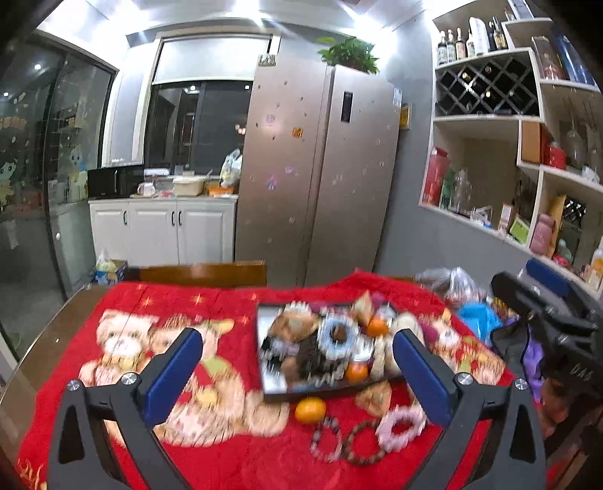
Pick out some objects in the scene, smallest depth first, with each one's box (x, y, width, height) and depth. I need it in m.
- pink scrunchie: [375, 404, 52, 48]; 0.242 m
- beaded bracelet: [310, 416, 32, 46]; 0.260 m
- black tray: [256, 303, 148, 100]; 0.307 m
- blue plastic bag: [457, 303, 46, 44]; 0.443 m
- clear plastic bag: [415, 268, 72, 40]; 0.615 m
- refrigerator: [235, 55, 167, 233]; 1.144 m
- black microwave: [88, 165, 56, 34]; 1.335 m
- clear plastic bag: [96, 248, 21, 25]; 1.444 m

